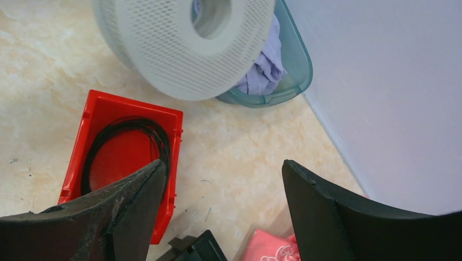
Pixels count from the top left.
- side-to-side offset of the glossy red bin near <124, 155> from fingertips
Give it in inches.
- Close to 6.1 in left.
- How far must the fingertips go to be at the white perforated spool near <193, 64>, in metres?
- Around 0.150 m to the white perforated spool near <193, 64>.
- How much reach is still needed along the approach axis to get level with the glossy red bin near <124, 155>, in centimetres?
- The glossy red bin near <124, 155> is 12.0 cm ahead.
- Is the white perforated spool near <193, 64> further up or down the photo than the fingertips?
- The white perforated spool near <193, 64> is further up in the photo.
